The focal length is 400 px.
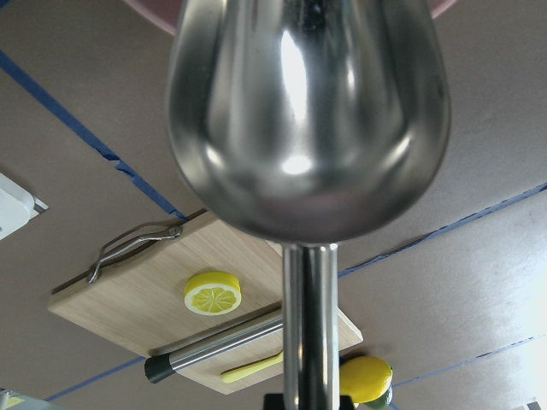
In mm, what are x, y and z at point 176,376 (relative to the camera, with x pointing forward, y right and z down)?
(592, -147, 259)

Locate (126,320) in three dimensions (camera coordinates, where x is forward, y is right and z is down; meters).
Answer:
(0.447, -0.168, 0.133)

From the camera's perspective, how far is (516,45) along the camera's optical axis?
298mm

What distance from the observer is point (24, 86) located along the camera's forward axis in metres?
0.27

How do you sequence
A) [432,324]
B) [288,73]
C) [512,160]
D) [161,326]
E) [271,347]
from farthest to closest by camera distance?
[432,324] > [271,347] > [161,326] > [512,160] > [288,73]

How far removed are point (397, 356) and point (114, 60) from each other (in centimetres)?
61.0

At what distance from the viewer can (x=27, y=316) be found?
1.459ft

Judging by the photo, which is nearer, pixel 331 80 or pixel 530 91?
pixel 331 80

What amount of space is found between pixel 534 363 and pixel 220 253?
0.73 meters

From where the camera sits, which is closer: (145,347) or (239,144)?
(239,144)

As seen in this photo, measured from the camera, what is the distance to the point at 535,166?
1.282 ft

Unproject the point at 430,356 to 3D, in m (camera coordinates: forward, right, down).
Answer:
(0.674, 0.266, 0.261)

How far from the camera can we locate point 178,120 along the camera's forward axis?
0.10 meters

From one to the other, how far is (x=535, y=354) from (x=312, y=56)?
872mm

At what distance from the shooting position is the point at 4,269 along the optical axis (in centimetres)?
38.8

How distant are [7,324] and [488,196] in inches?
21.63

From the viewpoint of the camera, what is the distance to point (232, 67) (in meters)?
0.09

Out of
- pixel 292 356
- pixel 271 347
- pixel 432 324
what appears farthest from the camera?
pixel 432 324

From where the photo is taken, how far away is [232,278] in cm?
41.4

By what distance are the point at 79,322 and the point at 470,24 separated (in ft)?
1.53

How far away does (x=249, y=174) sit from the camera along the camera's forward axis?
9.0 centimetres

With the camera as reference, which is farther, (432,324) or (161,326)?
(432,324)

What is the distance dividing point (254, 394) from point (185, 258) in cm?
40.0
